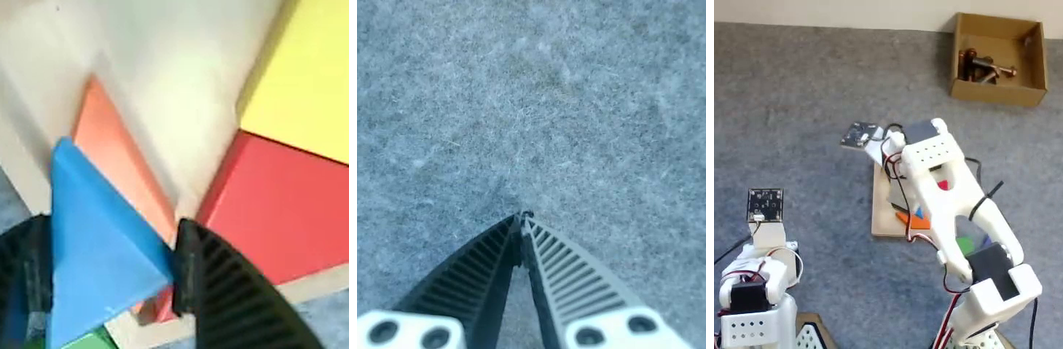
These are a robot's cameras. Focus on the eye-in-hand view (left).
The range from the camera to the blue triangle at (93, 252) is 11.7 centimeters.
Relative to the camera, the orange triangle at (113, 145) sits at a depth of 15.2 centimeters.
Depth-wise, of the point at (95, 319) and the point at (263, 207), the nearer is the point at (95, 319).
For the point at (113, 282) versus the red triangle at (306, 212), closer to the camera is the point at (113, 282).
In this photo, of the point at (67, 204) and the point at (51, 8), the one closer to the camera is the point at (67, 204).
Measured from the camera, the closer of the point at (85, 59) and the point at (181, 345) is the point at (85, 59).
